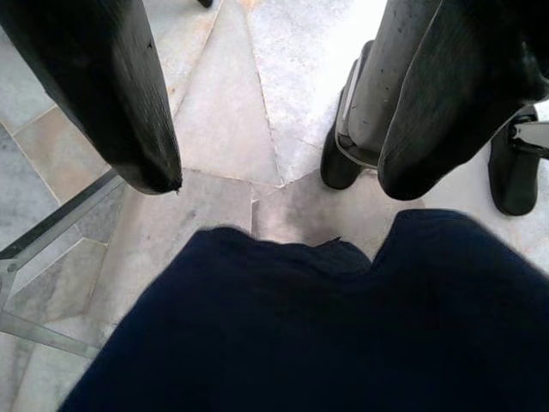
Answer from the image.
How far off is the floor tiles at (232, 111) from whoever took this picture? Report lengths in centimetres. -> 60.8 cm
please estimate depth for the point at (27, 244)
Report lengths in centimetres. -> 40.8 cm
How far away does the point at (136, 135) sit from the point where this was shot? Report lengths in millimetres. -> 69 mm
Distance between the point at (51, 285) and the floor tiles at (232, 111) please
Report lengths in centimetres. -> 46.6 cm
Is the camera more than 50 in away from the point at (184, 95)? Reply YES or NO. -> NO
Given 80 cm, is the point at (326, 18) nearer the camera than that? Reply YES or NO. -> YES
